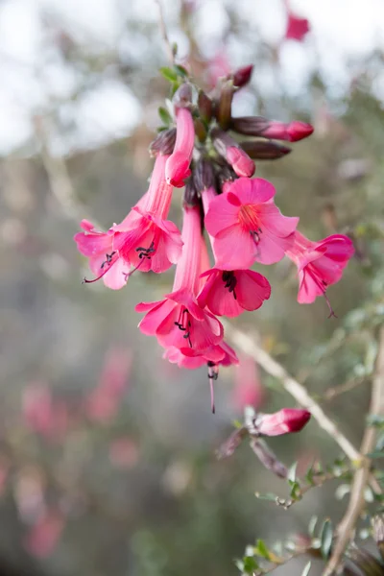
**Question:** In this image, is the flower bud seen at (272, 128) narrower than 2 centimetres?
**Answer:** yes

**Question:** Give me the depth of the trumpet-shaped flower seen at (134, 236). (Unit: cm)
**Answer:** 32.8

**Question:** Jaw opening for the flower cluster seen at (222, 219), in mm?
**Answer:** 119

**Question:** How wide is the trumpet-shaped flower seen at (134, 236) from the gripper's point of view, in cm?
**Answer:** 4.3

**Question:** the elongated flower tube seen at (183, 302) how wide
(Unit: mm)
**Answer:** 35

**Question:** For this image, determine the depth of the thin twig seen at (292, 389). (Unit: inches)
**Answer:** 16.3

